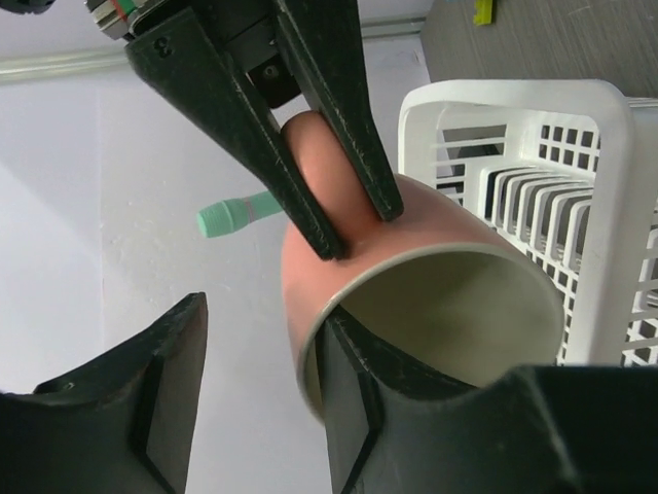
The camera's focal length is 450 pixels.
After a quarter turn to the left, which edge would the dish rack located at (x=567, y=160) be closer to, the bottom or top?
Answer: top
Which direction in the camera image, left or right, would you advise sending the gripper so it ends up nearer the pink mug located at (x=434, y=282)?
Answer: right
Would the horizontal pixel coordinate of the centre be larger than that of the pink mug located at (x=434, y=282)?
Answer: no
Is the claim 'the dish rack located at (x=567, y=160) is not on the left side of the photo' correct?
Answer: yes
